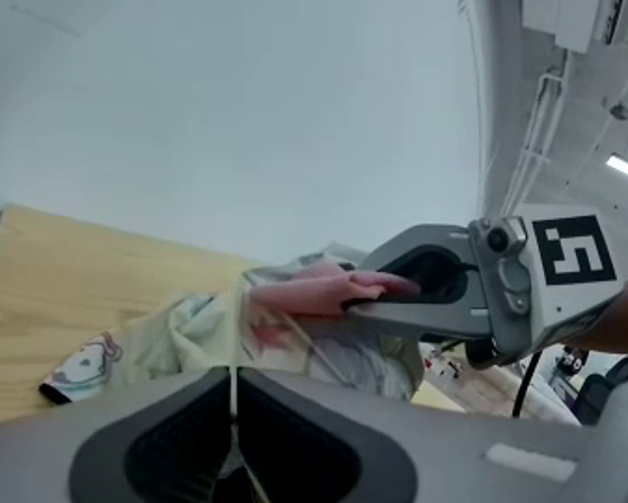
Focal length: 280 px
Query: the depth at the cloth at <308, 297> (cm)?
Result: 20.8
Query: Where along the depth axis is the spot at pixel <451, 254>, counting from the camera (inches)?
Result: 8.7
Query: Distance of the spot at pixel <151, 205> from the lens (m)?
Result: 0.409
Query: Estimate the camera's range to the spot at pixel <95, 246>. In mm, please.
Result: 289
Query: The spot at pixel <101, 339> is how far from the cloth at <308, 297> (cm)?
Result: 15.5
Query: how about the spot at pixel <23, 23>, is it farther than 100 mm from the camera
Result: Yes
